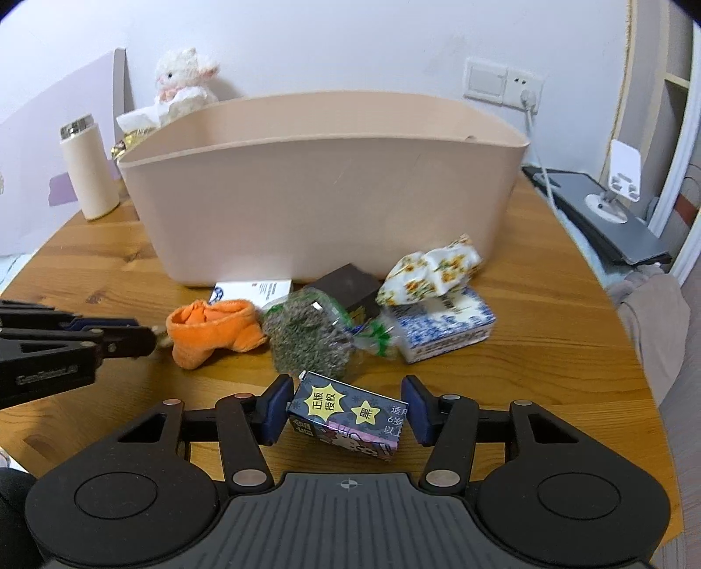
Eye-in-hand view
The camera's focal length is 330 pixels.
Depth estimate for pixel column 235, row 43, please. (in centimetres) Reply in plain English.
Pixel column 235, row 43 has a depth from the camera of 48.9 cm.
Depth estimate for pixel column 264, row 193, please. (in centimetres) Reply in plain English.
Pixel column 264, row 193 has a depth from the camera of 18.0 cm.
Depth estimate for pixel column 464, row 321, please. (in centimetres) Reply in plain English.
Pixel column 464, row 321 has a depth from the camera of 19.6 cm.
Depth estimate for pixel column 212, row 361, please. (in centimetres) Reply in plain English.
Pixel column 212, row 361 has a depth from the camera of 19.9 cm.
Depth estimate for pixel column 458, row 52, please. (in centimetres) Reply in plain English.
Pixel column 458, row 52 has a depth from the camera of 47.7 cm.
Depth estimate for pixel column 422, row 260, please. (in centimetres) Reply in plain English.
Pixel column 422, row 260 has a depth from the camera of 18.2 cm.
